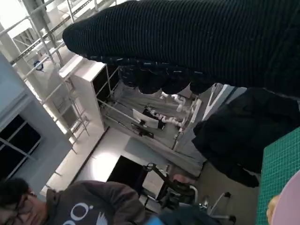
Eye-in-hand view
The camera's distance to point x=283, y=165 comes out to 47 centimeters.
In this photo, of point x=114, y=141 and point x=293, y=121, the more distant one is point x=114, y=141.
By my estimate, point x=60, y=172 is 462 centimeters from the camera.
The distance of point x=60, y=172 from point x=94, y=165 is about 81 centimeters.
Point x=184, y=159 and point x=110, y=157 are 191 centimeters apart.
The 3D distance between point x=283, y=165 and point x=293, y=121 comes to 95 centimeters.
The picture puts point x=110, y=157 at a depth of 489 centimeters.
